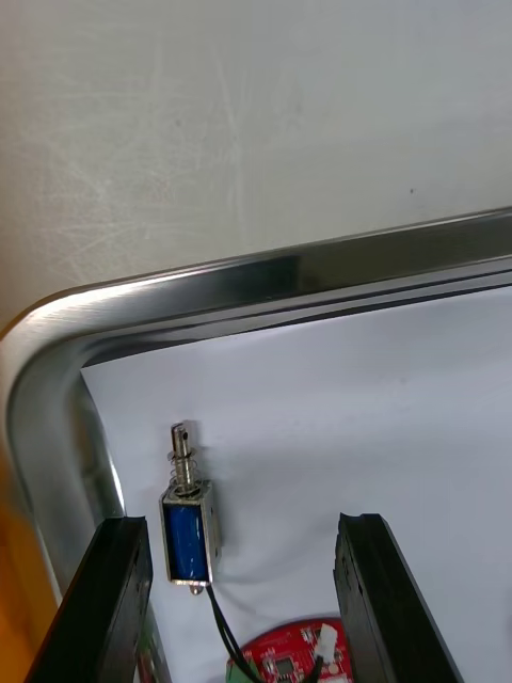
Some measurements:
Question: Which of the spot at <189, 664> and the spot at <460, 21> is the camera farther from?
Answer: The spot at <189, 664>

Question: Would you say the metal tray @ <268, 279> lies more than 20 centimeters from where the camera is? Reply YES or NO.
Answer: NO

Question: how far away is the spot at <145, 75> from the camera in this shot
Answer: Roughly 12.2 centimeters

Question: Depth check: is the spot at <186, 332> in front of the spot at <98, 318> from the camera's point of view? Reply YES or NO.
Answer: NO

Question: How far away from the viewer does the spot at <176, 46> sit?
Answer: Roughly 12.0 centimeters

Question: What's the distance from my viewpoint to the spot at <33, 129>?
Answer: Roughly 12.5 centimeters

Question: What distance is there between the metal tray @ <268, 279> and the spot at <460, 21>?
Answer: Roughly 9.5 centimeters

